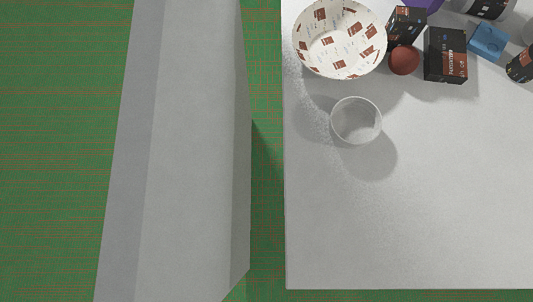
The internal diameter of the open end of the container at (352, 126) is 0.087m.
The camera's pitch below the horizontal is 73°.
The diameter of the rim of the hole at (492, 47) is 0.022m.
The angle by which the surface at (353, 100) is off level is 86°.
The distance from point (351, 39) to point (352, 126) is 0.189m.
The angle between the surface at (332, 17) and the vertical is 46°.
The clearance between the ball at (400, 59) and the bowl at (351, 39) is 0.016m.
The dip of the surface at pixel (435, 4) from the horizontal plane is 90°.
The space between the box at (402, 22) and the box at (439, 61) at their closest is 0.036m.
